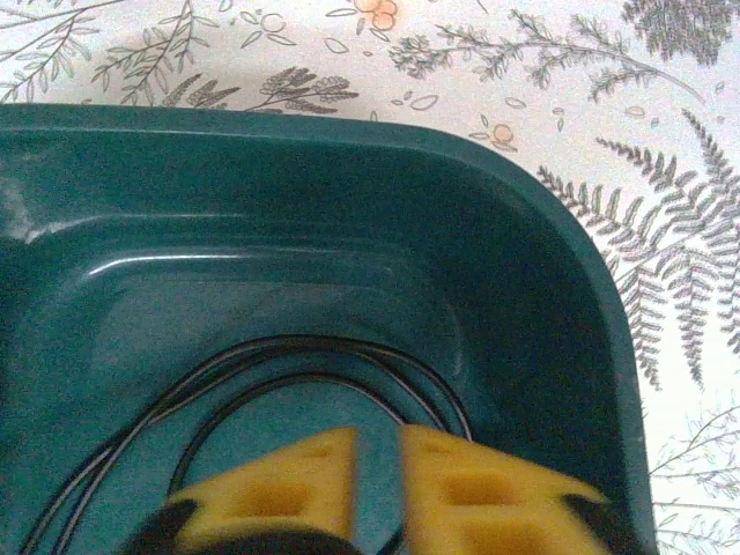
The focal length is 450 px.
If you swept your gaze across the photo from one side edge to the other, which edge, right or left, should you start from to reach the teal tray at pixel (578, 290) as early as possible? right
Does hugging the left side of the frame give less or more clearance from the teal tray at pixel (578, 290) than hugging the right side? more
